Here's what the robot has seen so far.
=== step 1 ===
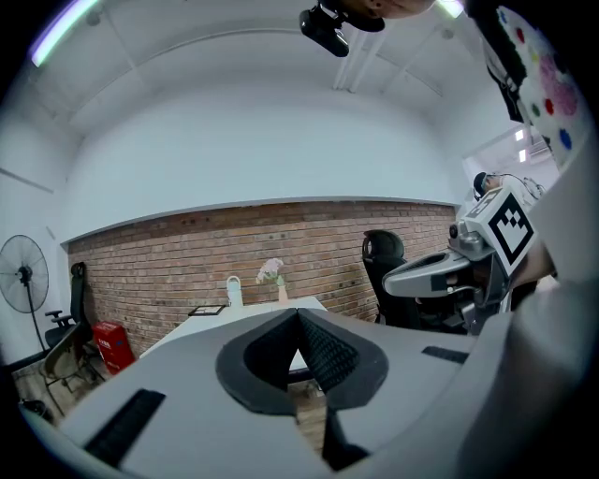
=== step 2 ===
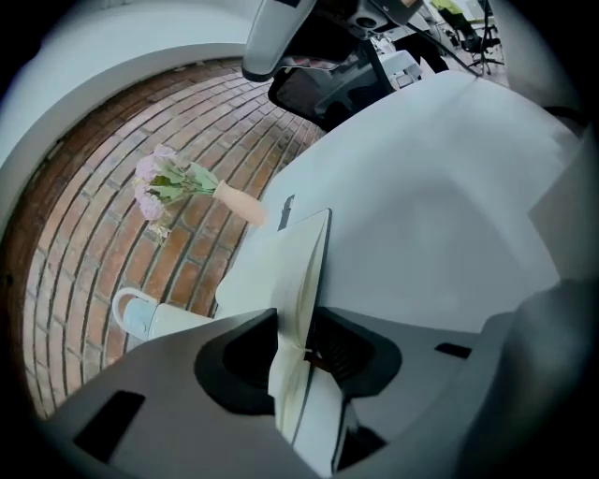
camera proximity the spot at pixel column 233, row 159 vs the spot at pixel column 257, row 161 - The spot at pixel column 233, row 159
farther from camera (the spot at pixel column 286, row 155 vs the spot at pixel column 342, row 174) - The spot at pixel column 286, row 155
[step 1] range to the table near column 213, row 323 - 0.620 m
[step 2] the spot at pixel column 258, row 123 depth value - 0.534 m
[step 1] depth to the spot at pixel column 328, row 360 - 0.067 m
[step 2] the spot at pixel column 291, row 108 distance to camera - 0.660 m
